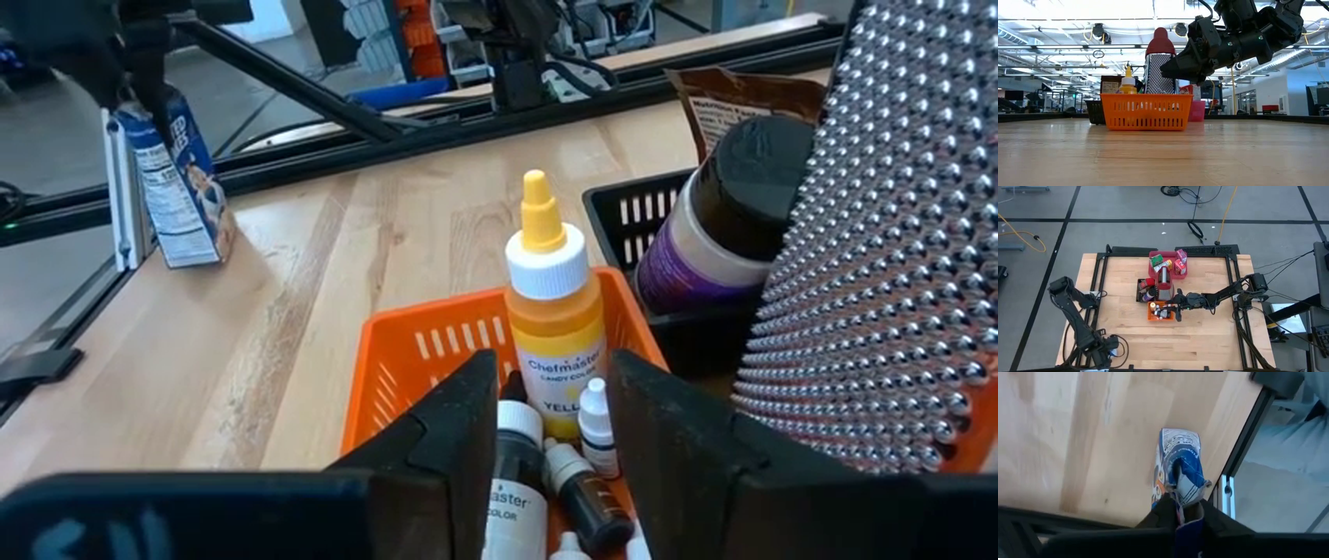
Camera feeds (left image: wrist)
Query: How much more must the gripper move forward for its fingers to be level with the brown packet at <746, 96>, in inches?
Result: 4.6 in
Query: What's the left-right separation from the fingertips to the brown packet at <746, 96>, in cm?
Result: 8.6 cm to the right
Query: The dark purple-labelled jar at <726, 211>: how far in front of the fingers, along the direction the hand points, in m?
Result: 0.064 m
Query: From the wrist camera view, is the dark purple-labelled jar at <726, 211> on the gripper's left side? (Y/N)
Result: N
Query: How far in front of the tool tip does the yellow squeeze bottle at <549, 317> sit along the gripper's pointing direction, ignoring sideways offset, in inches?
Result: 2.4 in
